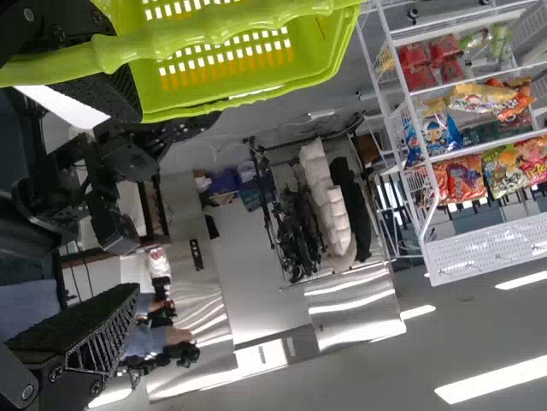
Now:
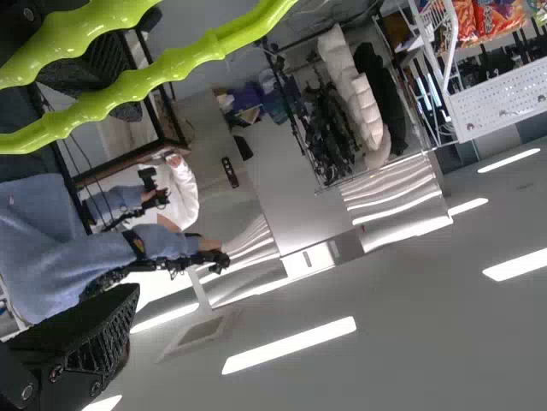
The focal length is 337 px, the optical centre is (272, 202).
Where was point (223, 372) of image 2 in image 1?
out of view
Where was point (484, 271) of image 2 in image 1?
[436, 391]
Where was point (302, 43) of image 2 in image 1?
[284, 147]
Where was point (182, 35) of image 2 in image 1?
hidden
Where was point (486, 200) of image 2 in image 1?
[434, 308]
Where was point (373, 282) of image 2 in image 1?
[326, 387]
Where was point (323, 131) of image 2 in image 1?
[296, 231]
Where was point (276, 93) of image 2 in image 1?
[253, 185]
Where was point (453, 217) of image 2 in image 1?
[405, 322]
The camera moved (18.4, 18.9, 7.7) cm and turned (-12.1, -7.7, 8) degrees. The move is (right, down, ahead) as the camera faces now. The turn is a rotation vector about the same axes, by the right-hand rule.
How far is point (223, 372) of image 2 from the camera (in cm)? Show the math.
Same point in image 1: out of view, so can't triangulate
Estimated depth ≈ 295.5 cm
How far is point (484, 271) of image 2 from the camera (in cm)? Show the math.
Same point in image 1: (436, 391)
Lens distortion: small
Corrected for the turn = (436, 391) rotated by (12.1, 7.7, -8) degrees = (499, 291)
Parallax in y = 291 − 271 = 20 px
Pixels from centre = 291 − 202 = 89 px
Depth = (focal length × move down − pixels from centre × move ahead) ÷ parallax = (337 × 18.9 − 89 × 7.7) ÷ 20 = (6369.3 − 685.3) ÷ 20 = 5684 ÷ 20 = 284.2 cm
